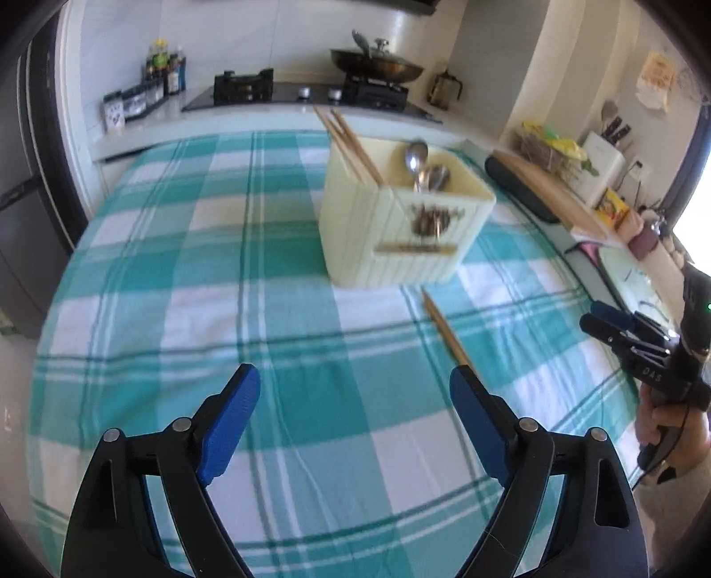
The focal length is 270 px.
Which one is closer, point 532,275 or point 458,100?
point 532,275

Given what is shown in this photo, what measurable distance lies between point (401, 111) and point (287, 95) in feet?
1.086

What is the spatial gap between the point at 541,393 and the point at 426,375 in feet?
0.505

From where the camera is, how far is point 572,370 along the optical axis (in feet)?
0.903

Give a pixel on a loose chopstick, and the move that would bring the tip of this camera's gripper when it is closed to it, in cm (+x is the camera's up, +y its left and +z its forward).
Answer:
(445, 336), offset (-0.8, -9.6, 14.0)

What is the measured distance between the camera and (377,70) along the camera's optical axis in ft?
1.955

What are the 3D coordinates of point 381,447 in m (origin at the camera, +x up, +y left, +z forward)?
(-0.123, -0.023, 0.195)

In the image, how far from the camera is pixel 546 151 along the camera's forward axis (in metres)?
0.625

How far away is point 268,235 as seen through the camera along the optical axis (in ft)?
1.051

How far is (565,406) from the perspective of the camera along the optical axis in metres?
0.239

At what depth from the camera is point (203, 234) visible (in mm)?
301

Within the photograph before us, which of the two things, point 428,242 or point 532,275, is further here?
point 532,275

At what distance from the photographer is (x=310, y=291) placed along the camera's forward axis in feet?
0.915

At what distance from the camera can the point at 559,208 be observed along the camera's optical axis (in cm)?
41.8

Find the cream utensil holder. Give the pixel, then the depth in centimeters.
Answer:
(400,222), 22.9 centimeters

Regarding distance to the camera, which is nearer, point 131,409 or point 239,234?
point 131,409

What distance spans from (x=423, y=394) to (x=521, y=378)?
5.08 inches

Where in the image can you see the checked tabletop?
(178, 267)

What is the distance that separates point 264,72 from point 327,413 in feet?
3.106

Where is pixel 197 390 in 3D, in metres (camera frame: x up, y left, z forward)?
(-0.079, 0.128, 0.191)
